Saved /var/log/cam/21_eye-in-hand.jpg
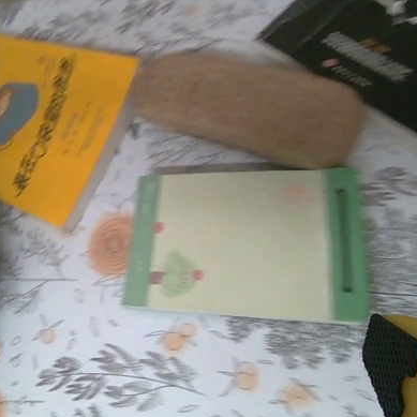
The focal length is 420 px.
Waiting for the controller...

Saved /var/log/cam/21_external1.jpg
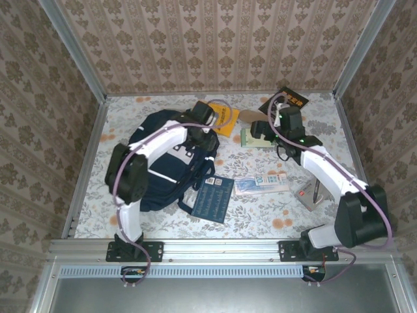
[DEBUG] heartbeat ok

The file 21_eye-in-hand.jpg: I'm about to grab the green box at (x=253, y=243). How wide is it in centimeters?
~9.3 cm.
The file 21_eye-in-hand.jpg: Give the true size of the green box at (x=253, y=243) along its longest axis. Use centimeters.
~14.2 cm.
